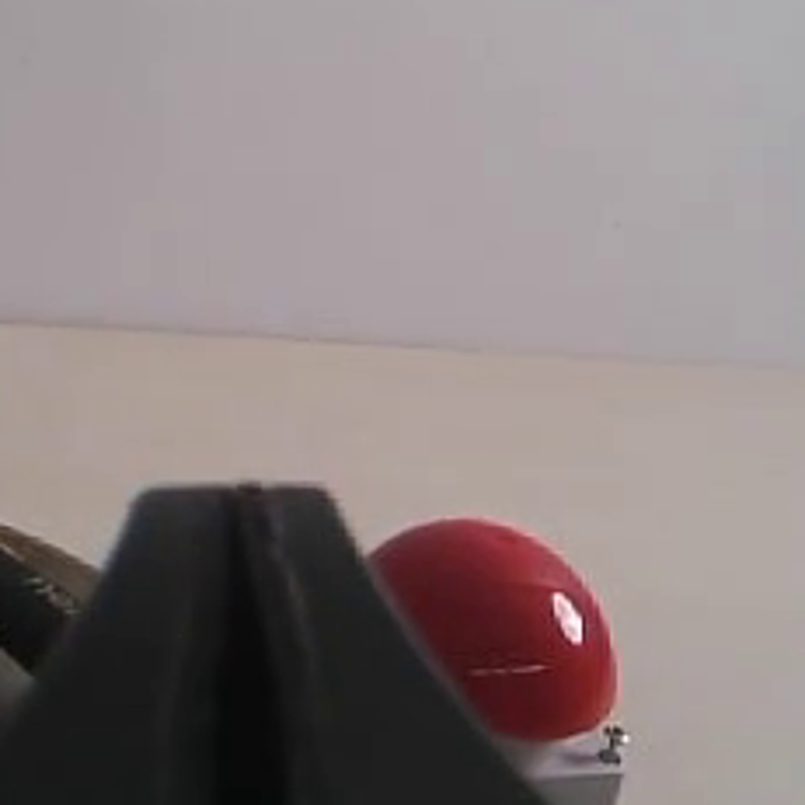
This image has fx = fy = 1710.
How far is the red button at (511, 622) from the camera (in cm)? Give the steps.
Actual size ≈ 7.4 cm
Edges: (439, 524), (587, 727)
Size in the image = √((587 − 439)² + (727 − 524)²) = 251 px
Distance from the camera = focal length × actual size / size in the image = 1710 × 7.4 / 251 = 50.4 cm
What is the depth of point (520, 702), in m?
0.512
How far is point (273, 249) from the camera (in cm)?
82.5
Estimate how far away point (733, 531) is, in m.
0.797
